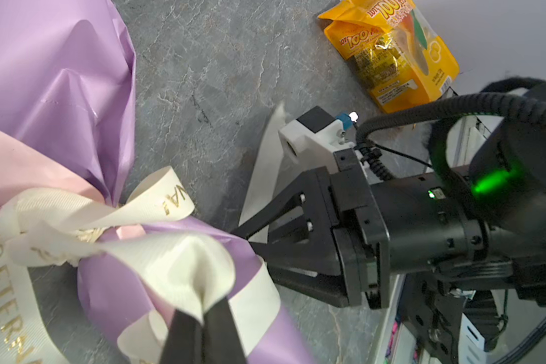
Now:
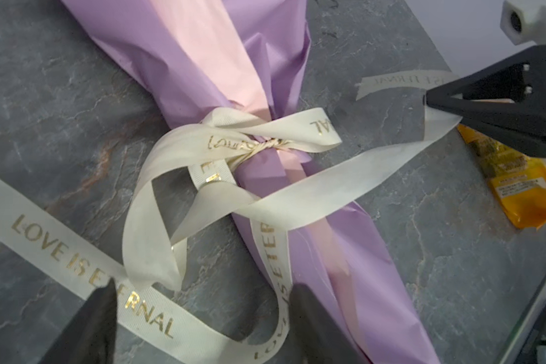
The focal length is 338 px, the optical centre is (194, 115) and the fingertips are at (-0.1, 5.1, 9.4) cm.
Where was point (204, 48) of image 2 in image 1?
out of view
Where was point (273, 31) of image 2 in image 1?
[81, 61]
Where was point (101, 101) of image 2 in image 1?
out of view
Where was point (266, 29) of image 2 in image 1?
[69, 62]
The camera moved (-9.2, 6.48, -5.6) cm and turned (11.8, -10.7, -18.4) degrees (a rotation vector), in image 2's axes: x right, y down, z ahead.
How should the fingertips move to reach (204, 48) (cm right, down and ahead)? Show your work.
Match in image 1: out of view, so can't triangulate
Depth by eye ~ 22.3 cm
Right of the camera ~ 0.6 cm
Down from the camera ~ -4.1 cm
Offset = (right, down, depth) - fingertips = (0.6, -4.1, 22.3) - (-0.1, 5.1, 9.4) = (0.7, -9.2, 12.9) cm
If I closed now, would that point be between the fingertips? no
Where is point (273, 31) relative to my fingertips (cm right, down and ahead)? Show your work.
Match in image 1: (81, 61)
Lens distortion: small
Corrected for the turn = (81, 61) rotated by (-11.8, 10.7, 18.4) degrees = (159, 110)
Disparity in x = 159 - 273 = -114 px
Pixels from centre = 159 - 194 = -35 px
Depth = (focal length * move right - pixels from centre * move ahead) / disparity = (338 * (-9.2) - (-35) * (-5.6)) / (-114) = (-3109.6 - 196) / (-114) = -3305.6 / (-114) = 29.0 cm
Right of the camera ~ 6.8 cm
Down from the camera ~ -6.7 cm
Offset = (right, down, depth) - fingertips = (6.8, -6.7, 29.0) - (-0.1, 5.1, 9.4) = (6.9, -11.8, 19.6) cm
If I closed now, would that point be between the fingertips? no
